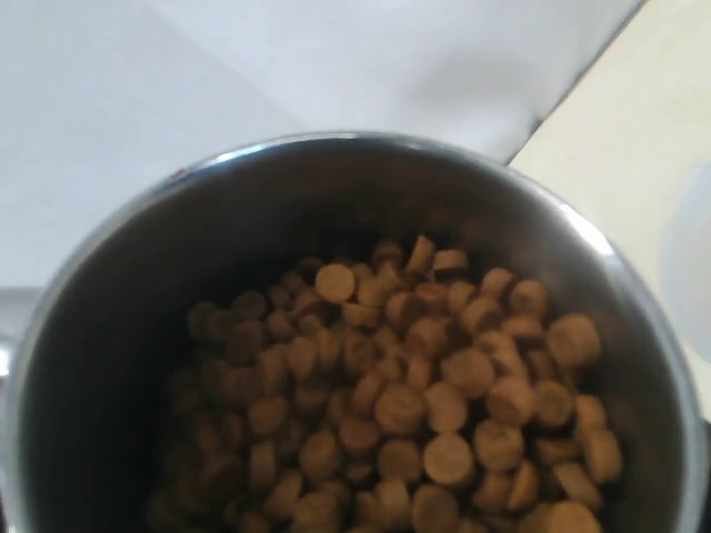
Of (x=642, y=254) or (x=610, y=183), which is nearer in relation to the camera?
(x=642, y=254)

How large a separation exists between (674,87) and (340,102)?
0.223m

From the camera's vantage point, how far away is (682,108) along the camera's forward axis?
0.357 m

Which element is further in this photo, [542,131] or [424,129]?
[542,131]

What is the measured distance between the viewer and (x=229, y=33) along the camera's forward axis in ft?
1.092

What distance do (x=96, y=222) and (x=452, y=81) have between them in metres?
0.265

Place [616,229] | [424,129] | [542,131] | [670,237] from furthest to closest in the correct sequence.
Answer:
[542,131] > [424,129] > [616,229] > [670,237]

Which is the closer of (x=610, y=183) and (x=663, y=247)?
(x=663, y=247)

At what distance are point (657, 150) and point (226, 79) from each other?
0.922 feet

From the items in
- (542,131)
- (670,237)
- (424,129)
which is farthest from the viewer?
(542,131)

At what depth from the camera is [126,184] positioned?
0.359 metres

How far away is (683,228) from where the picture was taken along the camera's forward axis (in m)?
0.324

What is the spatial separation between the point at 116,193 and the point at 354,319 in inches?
11.59

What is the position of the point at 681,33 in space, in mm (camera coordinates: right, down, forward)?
(226, -144, 381)

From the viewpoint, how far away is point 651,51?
1.297 ft

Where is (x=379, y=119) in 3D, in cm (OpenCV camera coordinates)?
(1.8, -8.8, 39.3)

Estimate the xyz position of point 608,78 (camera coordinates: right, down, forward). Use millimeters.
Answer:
(192, -124, 417)

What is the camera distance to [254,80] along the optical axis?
13.83 inches

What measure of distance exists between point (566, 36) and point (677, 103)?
3.73 inches

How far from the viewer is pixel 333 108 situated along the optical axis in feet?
1.240

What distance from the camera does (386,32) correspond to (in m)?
0.363

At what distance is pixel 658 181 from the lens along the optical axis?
0.349 meters

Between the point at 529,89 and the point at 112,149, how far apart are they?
0.990 ft
